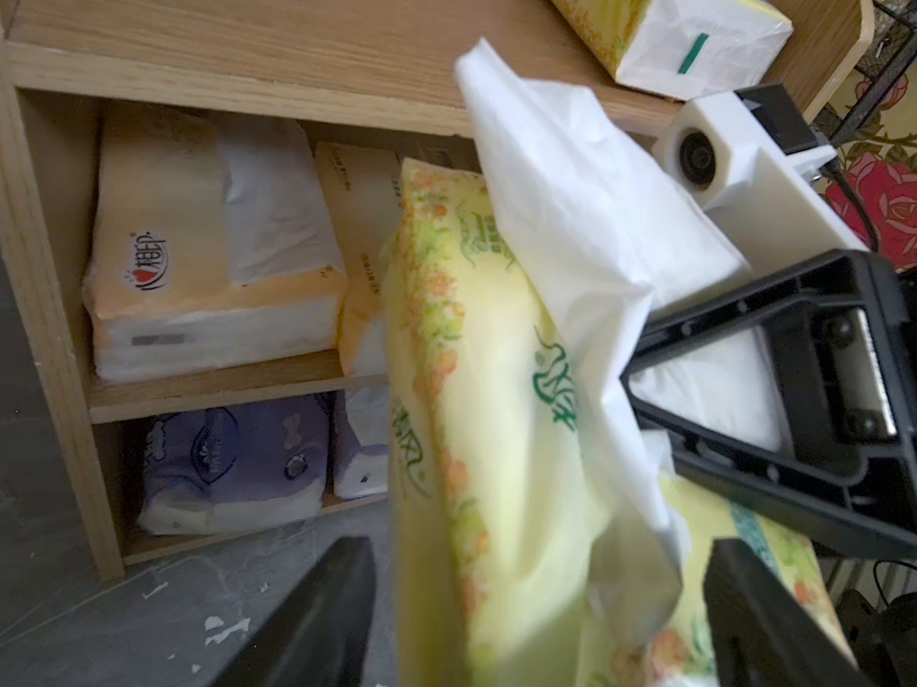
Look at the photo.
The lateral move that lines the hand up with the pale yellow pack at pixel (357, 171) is 98 millimetres to the left.
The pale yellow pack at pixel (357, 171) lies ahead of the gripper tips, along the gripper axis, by 233 millimetres.
